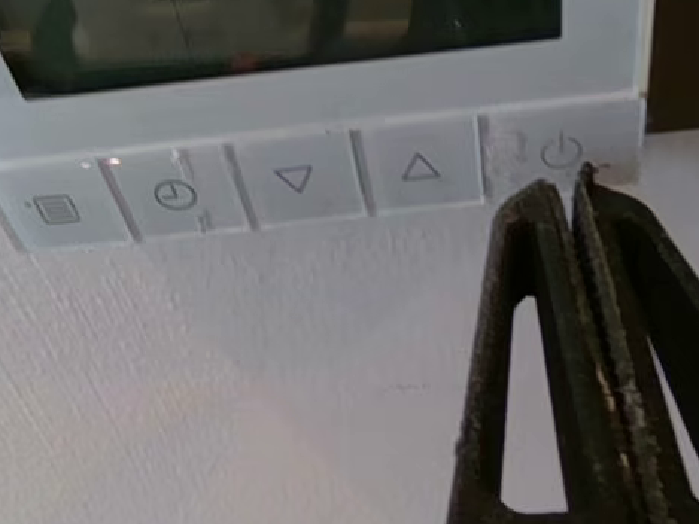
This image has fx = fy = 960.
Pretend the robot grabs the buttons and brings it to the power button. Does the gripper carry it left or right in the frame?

right

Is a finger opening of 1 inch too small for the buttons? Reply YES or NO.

NO

